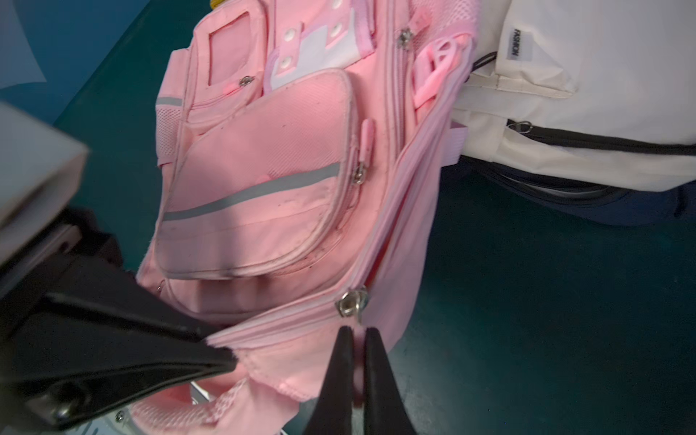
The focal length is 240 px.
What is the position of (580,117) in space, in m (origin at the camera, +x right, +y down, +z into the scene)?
(0.187, -0.069, 0.194)

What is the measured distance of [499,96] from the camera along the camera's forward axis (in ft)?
0.706

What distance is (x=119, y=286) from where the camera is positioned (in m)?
0.098

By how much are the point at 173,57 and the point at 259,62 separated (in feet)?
0.575

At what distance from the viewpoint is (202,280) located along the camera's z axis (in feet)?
0.538

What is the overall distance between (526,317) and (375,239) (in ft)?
0.731

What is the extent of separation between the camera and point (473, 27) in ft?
0.397

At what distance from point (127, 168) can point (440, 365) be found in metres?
0.478

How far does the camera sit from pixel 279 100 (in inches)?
6.46

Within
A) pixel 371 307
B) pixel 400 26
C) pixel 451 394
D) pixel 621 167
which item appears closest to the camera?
pixel 371 307

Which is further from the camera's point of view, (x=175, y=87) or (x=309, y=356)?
(x=175, y=87)

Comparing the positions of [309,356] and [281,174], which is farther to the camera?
[281,174]

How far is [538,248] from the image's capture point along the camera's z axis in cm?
24.5

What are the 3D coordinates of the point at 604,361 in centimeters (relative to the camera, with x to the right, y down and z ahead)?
(22.9, 12.6, 21.6)

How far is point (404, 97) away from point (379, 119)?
0.017 metres

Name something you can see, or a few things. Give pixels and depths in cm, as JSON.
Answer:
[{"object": "silver slider", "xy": [352, 301], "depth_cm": 9.3}]

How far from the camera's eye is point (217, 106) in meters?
0.239

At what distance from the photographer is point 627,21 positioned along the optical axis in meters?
0.206
